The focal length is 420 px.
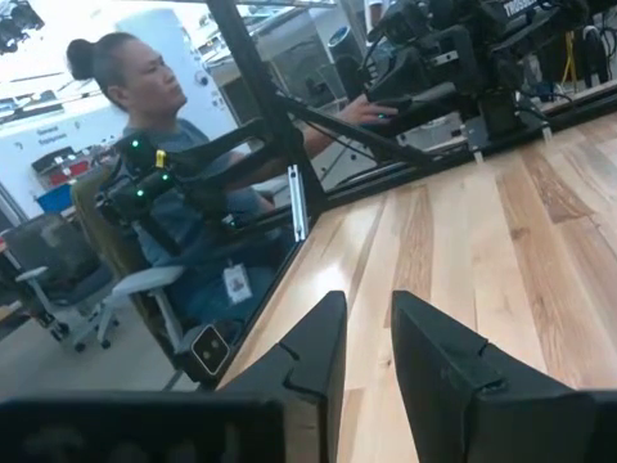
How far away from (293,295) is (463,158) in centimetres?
38.1

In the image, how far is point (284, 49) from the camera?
169.76 inches

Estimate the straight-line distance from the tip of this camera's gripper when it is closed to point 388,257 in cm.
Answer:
43.4

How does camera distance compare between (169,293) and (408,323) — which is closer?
(408,323)

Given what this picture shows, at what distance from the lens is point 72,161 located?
430.1cm

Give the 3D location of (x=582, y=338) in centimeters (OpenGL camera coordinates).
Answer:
(19.7, -7.7, -28.8)

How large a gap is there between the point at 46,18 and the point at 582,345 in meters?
4.89

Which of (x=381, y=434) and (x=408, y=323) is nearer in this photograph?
(x=408, y=323)

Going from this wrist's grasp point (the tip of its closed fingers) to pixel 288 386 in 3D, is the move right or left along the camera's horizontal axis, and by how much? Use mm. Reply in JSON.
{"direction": "left", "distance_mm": 19}

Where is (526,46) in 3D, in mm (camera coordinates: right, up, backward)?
(318, 269, -593)

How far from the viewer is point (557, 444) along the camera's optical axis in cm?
4.0

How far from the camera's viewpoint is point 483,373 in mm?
62

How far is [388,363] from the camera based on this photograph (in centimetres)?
36.0

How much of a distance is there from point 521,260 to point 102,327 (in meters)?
3.20

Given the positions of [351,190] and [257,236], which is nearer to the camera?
[351,190]

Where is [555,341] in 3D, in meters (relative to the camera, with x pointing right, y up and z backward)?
(0.182, -0.081, -0.296)

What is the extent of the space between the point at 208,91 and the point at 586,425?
4479 mm

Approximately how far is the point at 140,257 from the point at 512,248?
77.3 cm

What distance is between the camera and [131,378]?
226.2 cm

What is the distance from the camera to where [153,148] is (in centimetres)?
86.1

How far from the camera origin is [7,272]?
10.382ft

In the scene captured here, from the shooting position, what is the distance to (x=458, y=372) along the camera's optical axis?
0.06 metres

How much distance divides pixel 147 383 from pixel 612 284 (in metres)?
2.21

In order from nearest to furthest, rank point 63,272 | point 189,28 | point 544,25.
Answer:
point 544,25
point 63,272
point 189,28

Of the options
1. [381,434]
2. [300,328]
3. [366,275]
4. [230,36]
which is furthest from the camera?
[230,36]

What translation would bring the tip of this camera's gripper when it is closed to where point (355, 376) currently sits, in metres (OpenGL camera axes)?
(0.026, -0.108, -0.257)

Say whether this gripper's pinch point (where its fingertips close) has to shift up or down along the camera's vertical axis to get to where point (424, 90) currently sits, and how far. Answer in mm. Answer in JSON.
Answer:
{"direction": "up", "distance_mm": 212}
